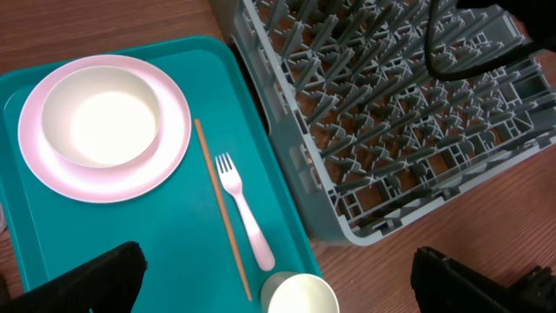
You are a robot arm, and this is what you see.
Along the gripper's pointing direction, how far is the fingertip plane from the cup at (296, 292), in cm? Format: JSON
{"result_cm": 12.5}

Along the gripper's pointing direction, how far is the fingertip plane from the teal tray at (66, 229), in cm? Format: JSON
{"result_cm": 17.8}

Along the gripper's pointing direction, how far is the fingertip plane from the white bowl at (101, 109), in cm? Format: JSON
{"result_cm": 27.0}

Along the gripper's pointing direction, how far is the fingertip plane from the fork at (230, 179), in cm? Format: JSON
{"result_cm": 24.8}

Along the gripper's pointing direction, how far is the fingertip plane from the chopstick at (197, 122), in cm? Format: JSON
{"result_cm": 28.9}

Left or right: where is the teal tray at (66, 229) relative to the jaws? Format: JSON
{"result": "left"}

